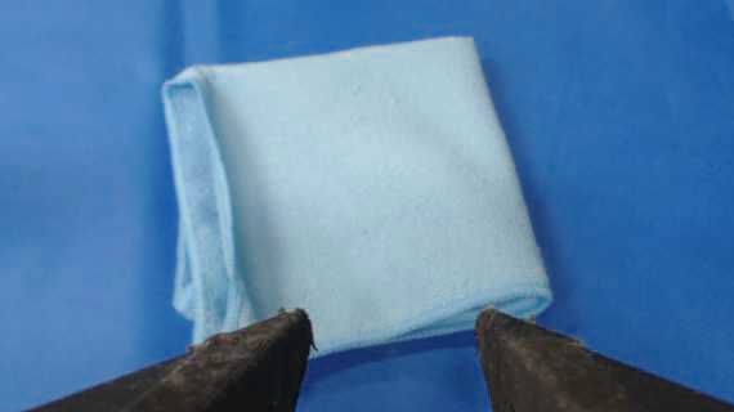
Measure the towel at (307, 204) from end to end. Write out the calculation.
Physical size ≈ 14.0 cm
Edge pixels: (181, 219), (518, 181)
Apparent size = √((518 − 181)² + (219 − 181)²) = 339 px
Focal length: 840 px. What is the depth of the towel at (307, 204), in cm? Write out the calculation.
Distance = focal length × physical size ÷ apparent size = 840 × 14.0 ÷ 339 = 34.7 cm
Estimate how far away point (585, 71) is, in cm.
39.4
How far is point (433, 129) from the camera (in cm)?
36.6
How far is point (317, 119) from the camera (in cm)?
37.0
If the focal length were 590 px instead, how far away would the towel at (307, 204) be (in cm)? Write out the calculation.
Distance = focal length × physical size ÷ apparent size = 590 × 14.0 ÷ 339 = 24.4 cm
